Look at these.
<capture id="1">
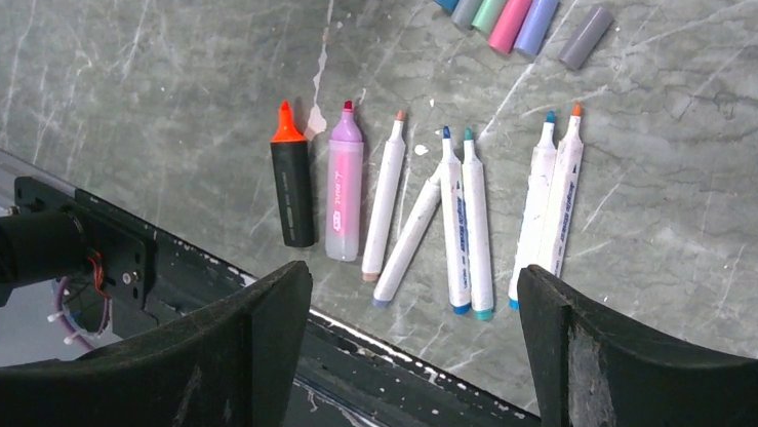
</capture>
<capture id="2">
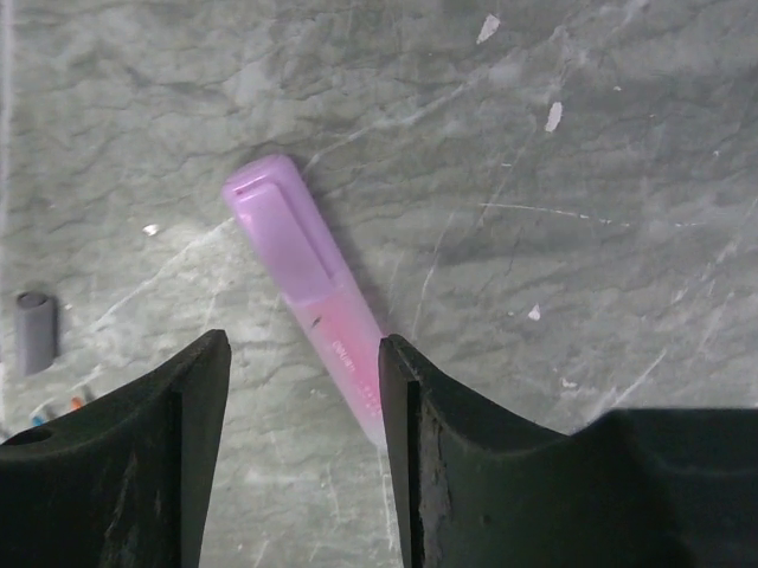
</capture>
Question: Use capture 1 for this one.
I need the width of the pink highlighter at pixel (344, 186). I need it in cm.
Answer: 2.3cm.

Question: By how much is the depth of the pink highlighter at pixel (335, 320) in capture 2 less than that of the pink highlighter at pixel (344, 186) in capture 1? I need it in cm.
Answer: 11.8cm.

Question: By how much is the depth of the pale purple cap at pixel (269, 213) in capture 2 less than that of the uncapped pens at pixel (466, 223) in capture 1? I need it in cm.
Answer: 11.5cm.

